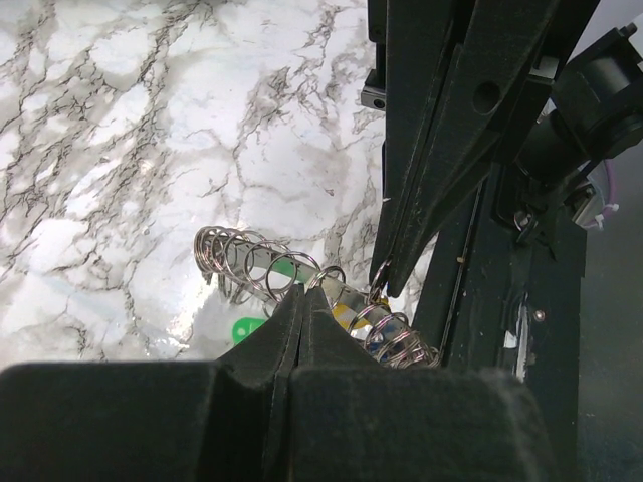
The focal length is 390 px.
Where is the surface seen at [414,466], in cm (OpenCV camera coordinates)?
(0.7, 1.6, 2.8)

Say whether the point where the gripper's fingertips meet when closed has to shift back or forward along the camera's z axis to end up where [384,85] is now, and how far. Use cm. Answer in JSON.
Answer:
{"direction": "forward", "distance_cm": 3.8}

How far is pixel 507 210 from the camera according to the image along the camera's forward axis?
0.403m

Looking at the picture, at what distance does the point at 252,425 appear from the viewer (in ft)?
0.164

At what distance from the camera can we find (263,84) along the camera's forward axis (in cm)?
38.6

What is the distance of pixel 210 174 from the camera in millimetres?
323

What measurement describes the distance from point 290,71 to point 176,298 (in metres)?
0.263

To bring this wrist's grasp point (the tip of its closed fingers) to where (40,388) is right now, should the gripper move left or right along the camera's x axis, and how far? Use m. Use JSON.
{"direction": "left", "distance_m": 0.017}

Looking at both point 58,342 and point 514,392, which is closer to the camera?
point 514,392

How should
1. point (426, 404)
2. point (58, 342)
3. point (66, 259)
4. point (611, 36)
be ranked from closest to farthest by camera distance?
point (426, 404), point (58, 342), point (66, 259), point (611, 36)

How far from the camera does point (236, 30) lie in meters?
0.408

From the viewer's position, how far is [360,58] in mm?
449

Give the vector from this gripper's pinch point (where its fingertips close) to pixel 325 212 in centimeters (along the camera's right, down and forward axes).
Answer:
(0.7, -4.8, 19.2)

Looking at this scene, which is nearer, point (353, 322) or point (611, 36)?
point (353, 322)

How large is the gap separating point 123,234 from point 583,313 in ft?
1.358

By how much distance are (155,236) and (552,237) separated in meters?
0.381

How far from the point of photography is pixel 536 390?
0.324 metres

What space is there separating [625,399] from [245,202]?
377 millimetres

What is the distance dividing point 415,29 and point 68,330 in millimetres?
255

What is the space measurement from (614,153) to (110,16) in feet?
1.592

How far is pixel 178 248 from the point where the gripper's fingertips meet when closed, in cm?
17.2

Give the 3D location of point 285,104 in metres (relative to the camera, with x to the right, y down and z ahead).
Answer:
(-0.037, -0.137, 0.383)

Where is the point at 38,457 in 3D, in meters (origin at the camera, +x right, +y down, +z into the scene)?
(-0.021, 0.016, 0.029)

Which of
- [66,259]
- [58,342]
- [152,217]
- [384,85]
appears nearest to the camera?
[384,85]

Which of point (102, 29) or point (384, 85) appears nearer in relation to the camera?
point (384, 85)

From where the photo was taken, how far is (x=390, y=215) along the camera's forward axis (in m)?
0.147

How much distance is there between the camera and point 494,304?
13.97 inches
